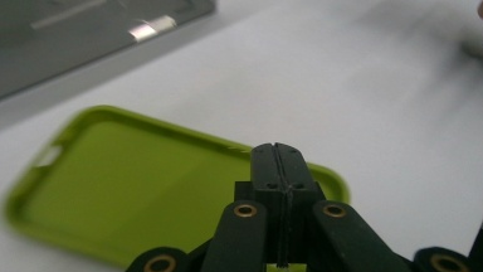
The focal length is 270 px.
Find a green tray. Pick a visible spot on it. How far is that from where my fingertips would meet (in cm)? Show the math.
Where the fingertips would meet: at (269, 169), depth ≈ 11.4 cm
Green tray: at (122, 192), depth ≈ 14.1 cm
Forward = object depth − fingertip depth = 14.1 − 11.4 = 2.7 cm
Right of the fingertips ≈ -7.3 cm
Down from the fingertips ≈ 1.4 cm
Straight-line distance = √(forward² + right² + down²) = √(2.7² + (-7.3)² + 1.4²) = 7.9 cm
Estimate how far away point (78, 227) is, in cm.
12.8
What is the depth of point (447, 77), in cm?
23.5
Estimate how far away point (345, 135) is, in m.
0.183
